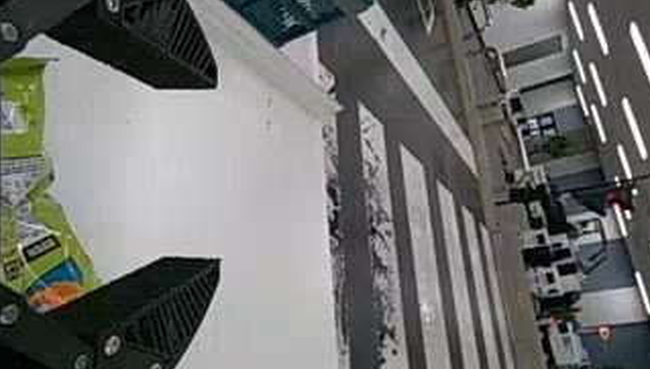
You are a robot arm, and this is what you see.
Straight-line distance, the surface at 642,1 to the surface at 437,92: 3.1 metres.
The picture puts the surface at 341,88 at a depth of 2.7 metres.
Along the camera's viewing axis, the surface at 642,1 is 5.3 metres out.
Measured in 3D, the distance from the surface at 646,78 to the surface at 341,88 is 5.8 metres.
